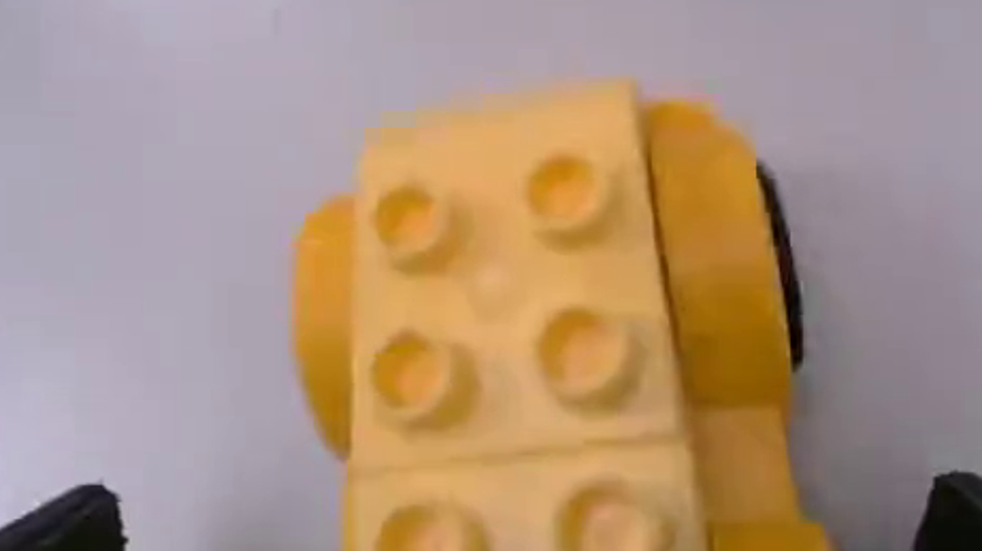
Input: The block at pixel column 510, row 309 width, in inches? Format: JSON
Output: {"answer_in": 1.3}
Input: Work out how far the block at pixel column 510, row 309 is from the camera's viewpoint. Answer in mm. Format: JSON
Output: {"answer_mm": 83}
